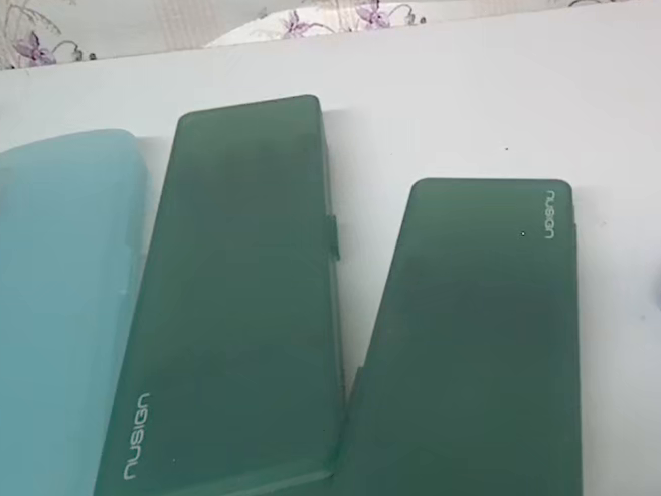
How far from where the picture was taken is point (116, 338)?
272 millimetres

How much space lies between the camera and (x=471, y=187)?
0.28 metres

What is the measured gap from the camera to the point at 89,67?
1.557 ft

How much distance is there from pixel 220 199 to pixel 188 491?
12.3 cm

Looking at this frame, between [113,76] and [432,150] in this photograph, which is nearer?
[432,150]

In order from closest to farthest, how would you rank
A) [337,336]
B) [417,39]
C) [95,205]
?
1. [337,336]
2. [95,205]
3. [417,39]

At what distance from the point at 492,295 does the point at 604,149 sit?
0.13 m

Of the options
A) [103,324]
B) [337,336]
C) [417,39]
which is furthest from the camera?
[417,39]

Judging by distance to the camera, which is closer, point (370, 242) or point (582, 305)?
point (582, 305)

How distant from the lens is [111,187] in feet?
1.11

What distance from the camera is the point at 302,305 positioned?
0.25 metres

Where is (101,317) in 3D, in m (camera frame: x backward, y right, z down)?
(-0.279, -0.080, 0.022)

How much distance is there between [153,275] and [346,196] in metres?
0.09

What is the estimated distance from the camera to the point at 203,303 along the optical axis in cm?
26.1

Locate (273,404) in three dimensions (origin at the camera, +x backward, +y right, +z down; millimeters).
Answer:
(-225, -15, 44)

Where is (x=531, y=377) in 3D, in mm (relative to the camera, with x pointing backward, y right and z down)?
(-208, 64, 38)

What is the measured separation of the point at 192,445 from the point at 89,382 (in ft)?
0.18

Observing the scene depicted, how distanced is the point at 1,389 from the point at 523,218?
7.45 inches

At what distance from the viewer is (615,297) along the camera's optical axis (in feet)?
0.82

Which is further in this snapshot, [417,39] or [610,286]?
[417,39]

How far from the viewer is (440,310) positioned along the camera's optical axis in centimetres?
23.5

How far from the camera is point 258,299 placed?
0.26m

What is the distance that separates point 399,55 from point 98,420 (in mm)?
262
